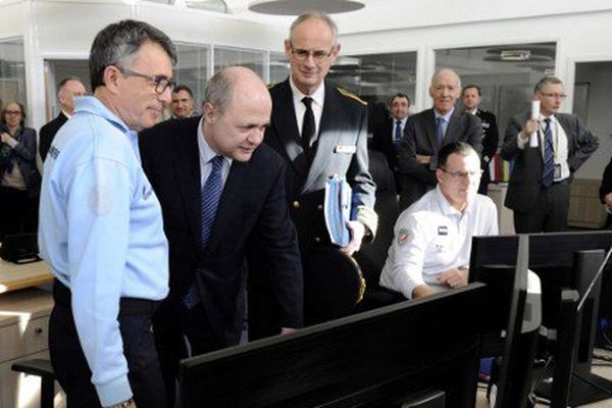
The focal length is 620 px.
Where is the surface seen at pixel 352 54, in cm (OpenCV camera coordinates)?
(66, -214, 887)

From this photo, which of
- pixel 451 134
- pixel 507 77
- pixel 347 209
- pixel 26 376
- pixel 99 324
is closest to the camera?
pixel 99 324

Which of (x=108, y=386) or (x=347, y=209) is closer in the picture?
(x=108, y=386)

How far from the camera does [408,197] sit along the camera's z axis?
4168mm

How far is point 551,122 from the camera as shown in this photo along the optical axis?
169 inches

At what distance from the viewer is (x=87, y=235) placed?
3.95 feet

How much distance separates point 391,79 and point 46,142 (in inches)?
211

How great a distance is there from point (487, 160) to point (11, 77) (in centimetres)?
510

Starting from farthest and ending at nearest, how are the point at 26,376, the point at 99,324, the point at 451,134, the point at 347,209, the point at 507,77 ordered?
the point at 507,77 → the point at 451,134 → the point at 26,376 → the point at 347,209 → the point at 99,324

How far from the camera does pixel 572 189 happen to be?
8.24 meters

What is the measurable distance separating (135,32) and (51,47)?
5726mm

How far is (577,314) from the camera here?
1.26 meters

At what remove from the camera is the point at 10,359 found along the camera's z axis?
2422mm

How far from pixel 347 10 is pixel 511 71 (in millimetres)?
2380

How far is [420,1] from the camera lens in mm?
7934

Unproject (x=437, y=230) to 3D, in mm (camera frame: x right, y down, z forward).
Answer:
(476, 95, 2252)

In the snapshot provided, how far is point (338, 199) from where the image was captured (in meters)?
2.05

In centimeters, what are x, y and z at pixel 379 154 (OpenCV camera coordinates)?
(30, -20, 251)

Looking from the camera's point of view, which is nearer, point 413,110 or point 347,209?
point 347,209

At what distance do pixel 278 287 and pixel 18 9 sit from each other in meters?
5.81

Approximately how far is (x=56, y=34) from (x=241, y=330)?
5595mm

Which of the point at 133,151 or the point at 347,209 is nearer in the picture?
the point at 133,151

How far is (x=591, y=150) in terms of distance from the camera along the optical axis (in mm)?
4402
